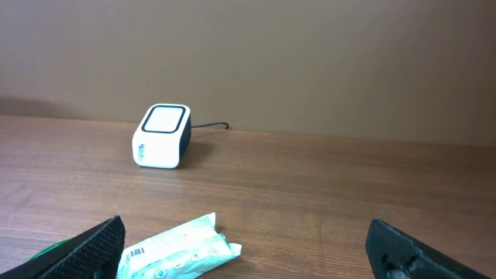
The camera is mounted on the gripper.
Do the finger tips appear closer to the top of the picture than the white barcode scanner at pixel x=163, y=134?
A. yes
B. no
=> B.
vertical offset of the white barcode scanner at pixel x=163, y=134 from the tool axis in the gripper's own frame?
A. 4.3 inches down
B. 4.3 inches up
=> A.
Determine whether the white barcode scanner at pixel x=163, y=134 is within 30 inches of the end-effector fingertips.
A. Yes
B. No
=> A.
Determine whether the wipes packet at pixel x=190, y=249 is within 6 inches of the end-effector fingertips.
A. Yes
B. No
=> B.
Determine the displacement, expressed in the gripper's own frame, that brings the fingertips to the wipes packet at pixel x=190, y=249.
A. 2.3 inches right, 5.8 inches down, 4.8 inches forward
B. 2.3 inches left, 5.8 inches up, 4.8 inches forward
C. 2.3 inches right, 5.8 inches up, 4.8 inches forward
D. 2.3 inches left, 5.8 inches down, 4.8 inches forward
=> D.
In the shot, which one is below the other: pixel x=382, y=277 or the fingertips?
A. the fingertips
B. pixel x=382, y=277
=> B.
